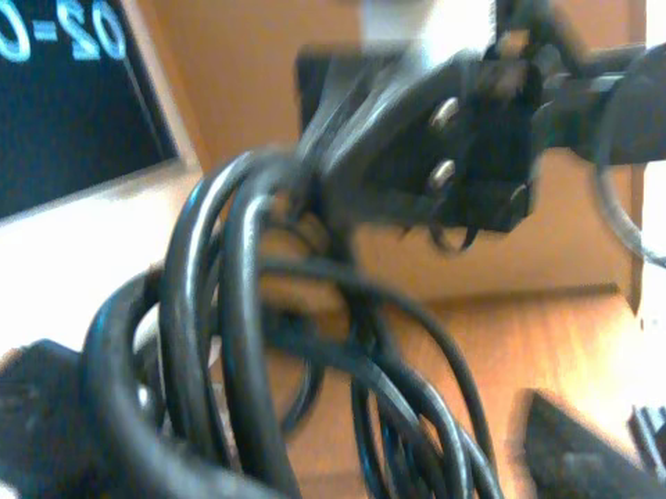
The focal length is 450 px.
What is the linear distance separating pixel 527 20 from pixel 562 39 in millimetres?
21

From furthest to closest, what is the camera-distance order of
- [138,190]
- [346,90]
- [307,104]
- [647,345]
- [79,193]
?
[138,190] > [79,193] > [647,345] > [307,104] > [346,90]

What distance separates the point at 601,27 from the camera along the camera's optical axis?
2.138 feet

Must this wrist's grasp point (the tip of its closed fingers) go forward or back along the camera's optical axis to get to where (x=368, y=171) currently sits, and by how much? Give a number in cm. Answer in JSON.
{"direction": "forward", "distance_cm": 4.6}

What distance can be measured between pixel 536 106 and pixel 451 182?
4.5cm

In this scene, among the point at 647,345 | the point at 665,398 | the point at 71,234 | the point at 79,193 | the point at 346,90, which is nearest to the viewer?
the point at 346,90

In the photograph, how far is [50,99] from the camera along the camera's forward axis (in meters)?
0.773

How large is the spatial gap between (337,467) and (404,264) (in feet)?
1.519

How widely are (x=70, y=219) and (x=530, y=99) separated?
2.443 ft

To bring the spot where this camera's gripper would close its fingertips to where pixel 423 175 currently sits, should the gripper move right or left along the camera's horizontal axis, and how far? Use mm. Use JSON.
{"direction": "right", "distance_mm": 25}

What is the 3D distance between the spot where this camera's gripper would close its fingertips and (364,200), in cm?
6.8

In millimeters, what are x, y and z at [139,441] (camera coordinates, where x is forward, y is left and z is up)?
(70, 29, -29)

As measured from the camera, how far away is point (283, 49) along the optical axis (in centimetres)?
85.7

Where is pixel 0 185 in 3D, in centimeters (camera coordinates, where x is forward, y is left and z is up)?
(68.6, 47.0, 9.2)

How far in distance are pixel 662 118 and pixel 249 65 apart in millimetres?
807

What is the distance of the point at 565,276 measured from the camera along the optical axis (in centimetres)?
85.1

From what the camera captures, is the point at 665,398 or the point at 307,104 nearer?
the point at 307,104

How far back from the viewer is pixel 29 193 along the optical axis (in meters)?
0.721

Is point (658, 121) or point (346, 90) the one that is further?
point (658, 121)

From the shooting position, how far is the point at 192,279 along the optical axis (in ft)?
0.312

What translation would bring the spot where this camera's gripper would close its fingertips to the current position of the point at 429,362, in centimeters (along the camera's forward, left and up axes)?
(66.4, -15.7, -16.0)

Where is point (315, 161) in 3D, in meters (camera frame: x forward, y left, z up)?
(0.126, 0.004, 0.024)

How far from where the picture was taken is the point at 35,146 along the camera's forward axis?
0.741 meters

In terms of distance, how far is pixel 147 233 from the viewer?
0.860m

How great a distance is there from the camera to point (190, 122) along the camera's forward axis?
99.1cm

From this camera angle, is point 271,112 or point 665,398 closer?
point 665,398
